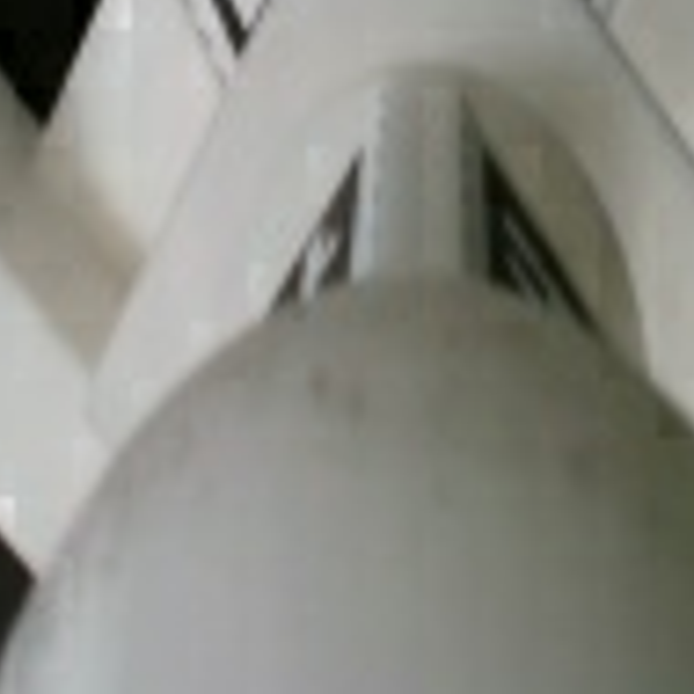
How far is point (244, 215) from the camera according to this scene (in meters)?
0.127

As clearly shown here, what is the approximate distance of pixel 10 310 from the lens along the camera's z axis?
6.55 inches

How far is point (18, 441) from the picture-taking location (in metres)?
0.171

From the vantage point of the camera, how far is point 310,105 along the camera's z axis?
124 mm

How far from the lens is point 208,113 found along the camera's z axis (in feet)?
0.587

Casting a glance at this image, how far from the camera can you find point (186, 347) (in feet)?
0.428
